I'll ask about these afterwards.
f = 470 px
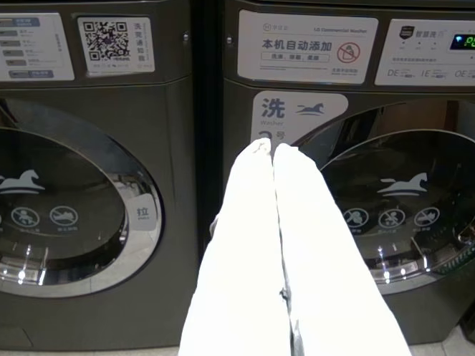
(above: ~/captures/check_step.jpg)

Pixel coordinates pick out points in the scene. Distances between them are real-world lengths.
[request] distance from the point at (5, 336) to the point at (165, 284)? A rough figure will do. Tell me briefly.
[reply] Around 49 centimetres.
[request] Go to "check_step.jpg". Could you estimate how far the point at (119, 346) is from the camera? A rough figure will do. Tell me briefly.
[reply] The point at (119, 346) sits about 126 centimetres away.
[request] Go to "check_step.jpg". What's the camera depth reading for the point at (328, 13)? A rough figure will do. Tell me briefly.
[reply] I'd estimate 64 centimetres.
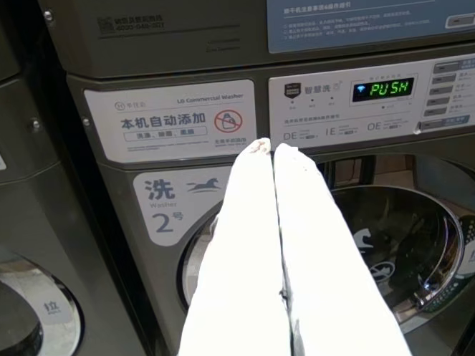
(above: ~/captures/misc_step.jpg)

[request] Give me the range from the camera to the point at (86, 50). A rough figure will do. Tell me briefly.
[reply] Roughly 48 centimetres from the viewpoint.
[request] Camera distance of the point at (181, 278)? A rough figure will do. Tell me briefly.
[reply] It's 77 centimetres away.
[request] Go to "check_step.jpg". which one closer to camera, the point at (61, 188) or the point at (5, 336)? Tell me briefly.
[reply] The point at (61, 188) is closest.
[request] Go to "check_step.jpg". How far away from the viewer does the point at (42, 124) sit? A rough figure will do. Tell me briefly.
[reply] I'd estimate 76 centimetres.
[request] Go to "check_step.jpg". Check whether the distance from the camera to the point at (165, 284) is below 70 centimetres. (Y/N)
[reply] N
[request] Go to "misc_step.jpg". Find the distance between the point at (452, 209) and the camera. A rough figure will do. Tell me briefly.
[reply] I'd say 73 centimetres.
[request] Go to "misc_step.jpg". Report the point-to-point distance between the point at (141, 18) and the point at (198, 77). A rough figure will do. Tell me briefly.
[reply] Looks like 8 centimetres.
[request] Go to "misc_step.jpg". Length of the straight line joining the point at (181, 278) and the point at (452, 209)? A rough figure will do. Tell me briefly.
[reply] About 44 centimetres, straight-line.
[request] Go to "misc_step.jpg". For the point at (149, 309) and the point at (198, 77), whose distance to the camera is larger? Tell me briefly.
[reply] I think the point at (149, 309).
